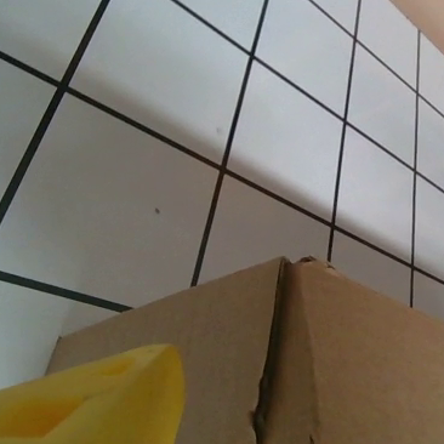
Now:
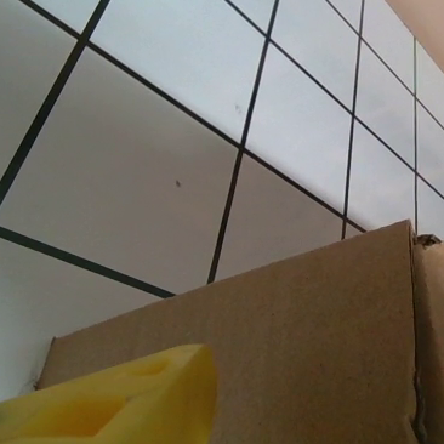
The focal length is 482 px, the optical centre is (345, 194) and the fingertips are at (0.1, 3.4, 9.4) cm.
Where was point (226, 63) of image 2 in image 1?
[207, 88]
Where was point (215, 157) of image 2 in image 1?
[195, 179]
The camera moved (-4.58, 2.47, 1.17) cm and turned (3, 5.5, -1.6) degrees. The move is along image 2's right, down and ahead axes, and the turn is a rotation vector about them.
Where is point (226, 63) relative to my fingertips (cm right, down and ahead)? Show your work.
Same point in image 1: (207, 88)
Lens distortion: small
Without the rotation = (207, 88) rotated by (-3, -5.5, 1.6) degrees = (160, 107)
Shift in x = 160 - 226 = -66 px
Pixels from centre = 160 - 345 = -185 px
Depth = (focal length * move right - pixels from centre * move ahead) / shift = (482 * (-4.58) - (-185) * 1.17) / (-66) = (-2207.56 - (-216.45)) / (-66) = -1991.11 / (-66) = 30.2 cm
Right of the camera = (x - centre x) * depth / focal length = (226 - 345) * 30.2 / 482 = -7.5 cm
Down from the camera = (y - centre y) * depth / focal length = (63 - 194) * 30.2 / 482 = -8.2 cm
From the fingertips = (right, down, depth) - fingertips = (-7.5, -8.2, 30.2) - (0.1, 3.4, 9.4) = (-7.6, -11.6, 20.8) cm
Between the fingers? no
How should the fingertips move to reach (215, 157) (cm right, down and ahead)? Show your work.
Same point in image 1: (195, 179)
Lens distortion: small
Without the rotation = (195, 179) rotated by (-3, -5.5, 1.6) degrees = (143, 199)
Shift in x = 143 - 215 = -72 px
Pixels from centre = 143 - 345 = -202 px
Depth = (focal length * move right - pixels from centre * move ahead) / shift = (482 * (-4.58) - (-202) * 1.17) / (-72) = (-2207.56 - (-236.34)) / (-72) = -1971.22 / (-72) = 27.4 cm
Right of the camera = (x - centre x) * depth / focal length = (215 - 345) * 27.4 / 482 = -7.4 cm
Down from the camera = (y - centre y) * depth / focal length = (157 - 194) * 27.4 / 482 = -2.1 cm
From the fingertips = (right, down, depth) - fingertips = (-7.4, -2.1, 27.4) - (0.1, 3.4, 9.4) = (-7.5, -5.5, 18.0) cm
Between the fingers? no
